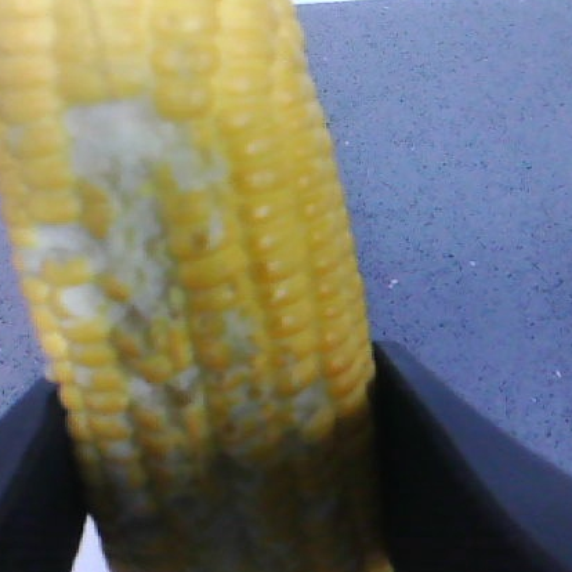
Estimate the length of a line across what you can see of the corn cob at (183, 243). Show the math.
Actual span ~ 4.9 cm
Opposite edges: (21, 286), (343, 201)
Apparent span = sqrt((343 - 21)**2 + (286 - 201)**2) = 333 px
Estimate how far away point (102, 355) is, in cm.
9.8
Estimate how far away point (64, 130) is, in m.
0.09
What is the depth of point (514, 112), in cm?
52.0
